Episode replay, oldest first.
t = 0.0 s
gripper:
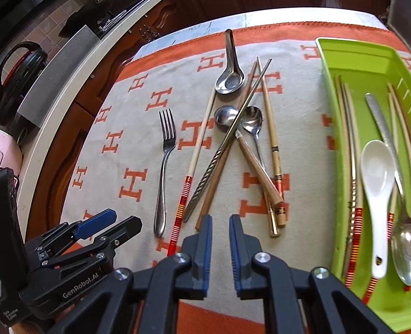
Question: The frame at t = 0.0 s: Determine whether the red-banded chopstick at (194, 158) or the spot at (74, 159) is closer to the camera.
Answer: The red-banded chopstick at (194, 158) is closest.

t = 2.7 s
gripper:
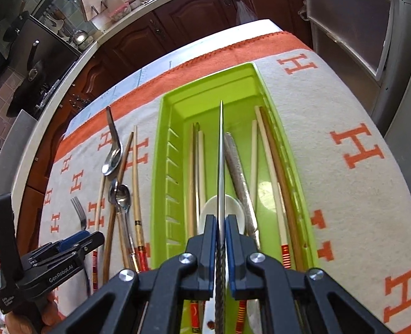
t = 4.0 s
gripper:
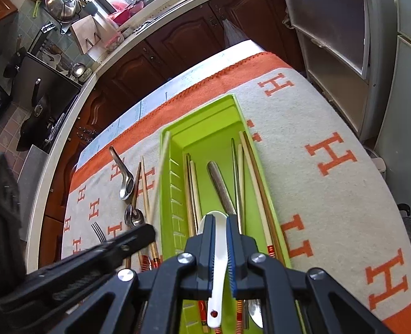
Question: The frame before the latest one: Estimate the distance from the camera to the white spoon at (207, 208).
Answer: It's about 168 millimeters away.

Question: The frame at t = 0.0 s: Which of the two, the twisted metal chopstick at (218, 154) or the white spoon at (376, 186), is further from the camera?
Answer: The twisted metal chopstick, it's more distant.

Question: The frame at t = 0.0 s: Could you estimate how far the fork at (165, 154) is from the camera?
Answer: Depth: 244 millimeters.

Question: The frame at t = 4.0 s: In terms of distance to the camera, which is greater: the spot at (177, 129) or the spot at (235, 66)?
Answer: The spot at (235, 66) is further away.

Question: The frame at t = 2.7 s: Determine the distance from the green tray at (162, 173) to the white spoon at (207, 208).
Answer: Close to 53 millimeters.

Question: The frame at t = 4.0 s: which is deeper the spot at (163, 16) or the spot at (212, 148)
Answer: The spot at (163, 16) is more distant.

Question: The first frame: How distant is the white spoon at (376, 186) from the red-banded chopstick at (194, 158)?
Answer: It comes to 195 millimeters.

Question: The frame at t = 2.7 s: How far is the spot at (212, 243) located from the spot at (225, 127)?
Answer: About 153 millimeters.

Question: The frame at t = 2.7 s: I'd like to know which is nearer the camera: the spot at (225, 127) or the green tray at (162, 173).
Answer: the green tray at (162, 173)

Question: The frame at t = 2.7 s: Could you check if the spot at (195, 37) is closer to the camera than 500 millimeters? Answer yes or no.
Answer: no

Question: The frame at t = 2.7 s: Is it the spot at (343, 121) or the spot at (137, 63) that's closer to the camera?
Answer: Going with the spot at (343, 121).

